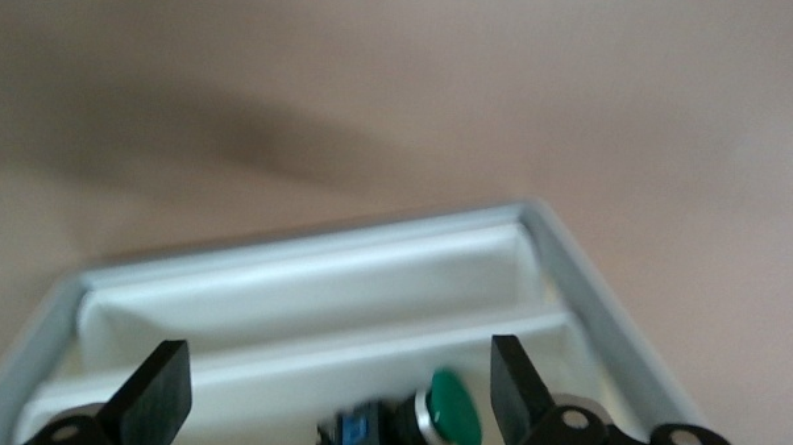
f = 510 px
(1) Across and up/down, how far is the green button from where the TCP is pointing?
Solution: 4.5 cm right / 5.9 cm down.
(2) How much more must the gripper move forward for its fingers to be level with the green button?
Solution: 6.3 cm.
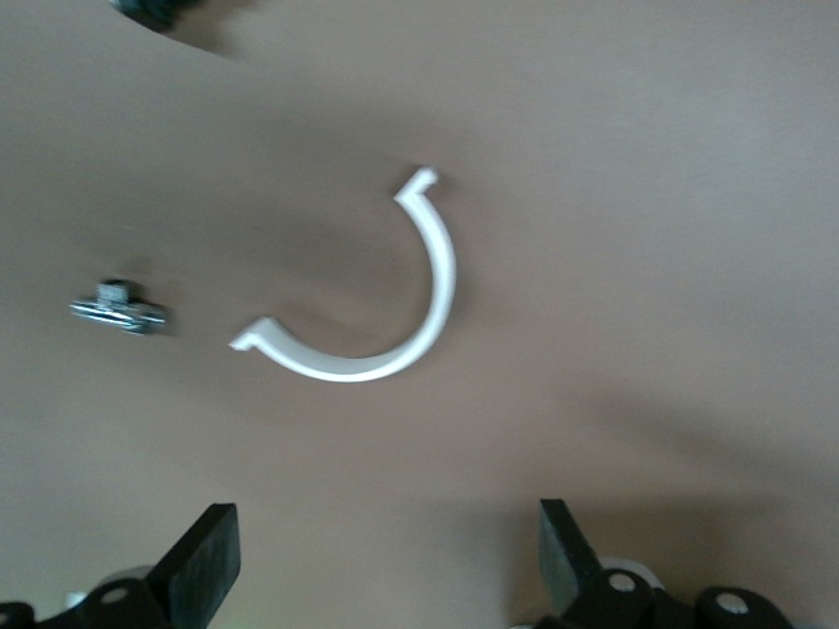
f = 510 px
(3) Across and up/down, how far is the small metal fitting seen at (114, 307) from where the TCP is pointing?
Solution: 22.7 cm left / 5.2 cm up.
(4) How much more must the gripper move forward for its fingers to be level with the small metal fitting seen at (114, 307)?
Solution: 22.8 cm.
